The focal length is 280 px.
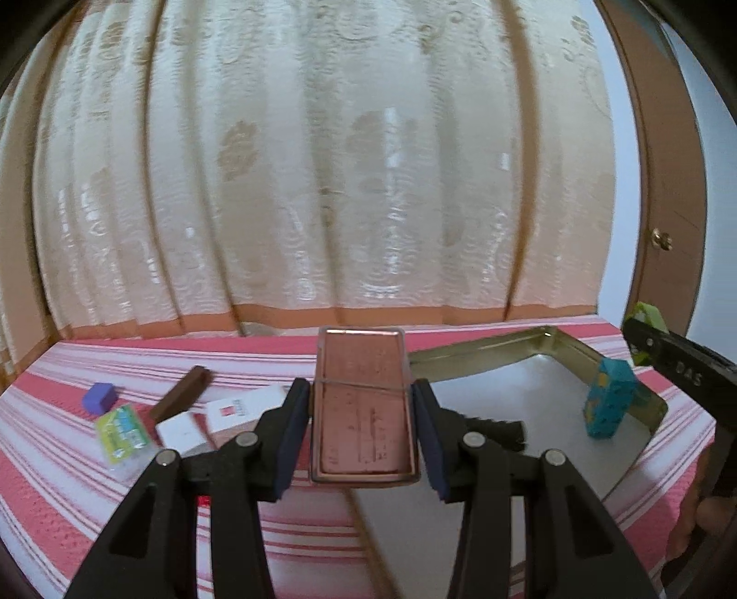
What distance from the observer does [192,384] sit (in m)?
0.246

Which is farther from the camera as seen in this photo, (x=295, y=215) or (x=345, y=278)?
(x=345, y=278)

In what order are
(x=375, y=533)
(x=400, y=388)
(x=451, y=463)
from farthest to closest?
(x=375, y=533) > (x=400, y=388) > (x=451, y=463)

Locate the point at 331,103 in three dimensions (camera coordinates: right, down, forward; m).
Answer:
(-0.036, -0.266, 0.281)

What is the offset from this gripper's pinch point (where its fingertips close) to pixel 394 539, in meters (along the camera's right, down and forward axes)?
(0.021, 0.102, 0.000)

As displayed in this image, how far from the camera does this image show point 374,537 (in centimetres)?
13.3

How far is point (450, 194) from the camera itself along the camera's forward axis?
0.343 metres

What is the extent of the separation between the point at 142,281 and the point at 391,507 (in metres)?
0.426

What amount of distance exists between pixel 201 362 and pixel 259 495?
1.026 feet

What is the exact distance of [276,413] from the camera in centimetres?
8.9

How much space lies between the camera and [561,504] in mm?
44

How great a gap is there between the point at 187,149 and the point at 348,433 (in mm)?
370

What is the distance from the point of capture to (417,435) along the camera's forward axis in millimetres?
101

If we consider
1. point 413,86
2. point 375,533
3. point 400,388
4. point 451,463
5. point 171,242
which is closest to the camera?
point 451,463

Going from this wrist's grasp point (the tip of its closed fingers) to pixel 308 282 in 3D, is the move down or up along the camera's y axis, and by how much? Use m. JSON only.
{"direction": "up", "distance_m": 0.078}

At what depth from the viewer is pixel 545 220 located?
0.336 meters

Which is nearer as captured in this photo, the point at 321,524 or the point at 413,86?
the point at 321,524

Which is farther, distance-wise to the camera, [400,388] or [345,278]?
[345,278]

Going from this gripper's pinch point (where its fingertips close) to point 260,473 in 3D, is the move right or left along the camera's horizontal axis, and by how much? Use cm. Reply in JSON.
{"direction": "left", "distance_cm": 2.7}

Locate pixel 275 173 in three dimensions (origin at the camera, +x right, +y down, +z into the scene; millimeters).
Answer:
(-101, -168, 294)

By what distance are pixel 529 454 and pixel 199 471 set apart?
0.747 feet

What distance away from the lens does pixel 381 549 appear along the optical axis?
12.5 centimetres

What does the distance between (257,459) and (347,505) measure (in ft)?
0.415

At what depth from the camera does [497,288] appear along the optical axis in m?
0.395

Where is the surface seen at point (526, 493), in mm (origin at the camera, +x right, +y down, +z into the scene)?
(49, 53, 60)

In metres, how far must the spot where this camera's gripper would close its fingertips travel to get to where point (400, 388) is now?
0.024

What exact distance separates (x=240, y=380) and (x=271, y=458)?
248 millimetres
